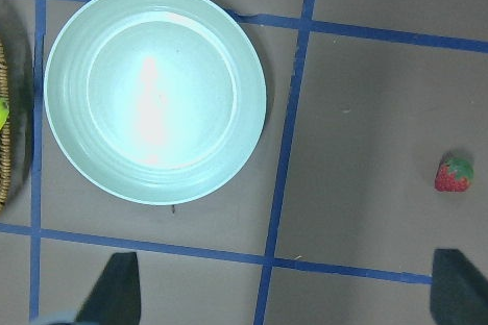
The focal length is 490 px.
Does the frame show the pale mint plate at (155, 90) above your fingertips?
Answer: Yes.
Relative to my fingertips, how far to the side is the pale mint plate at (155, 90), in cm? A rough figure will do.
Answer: 10 cm to the left, more or less.
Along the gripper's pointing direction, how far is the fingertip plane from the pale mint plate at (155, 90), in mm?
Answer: Approx. 296 mm.
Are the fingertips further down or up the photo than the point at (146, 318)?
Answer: The fingertips are further up in the photo.
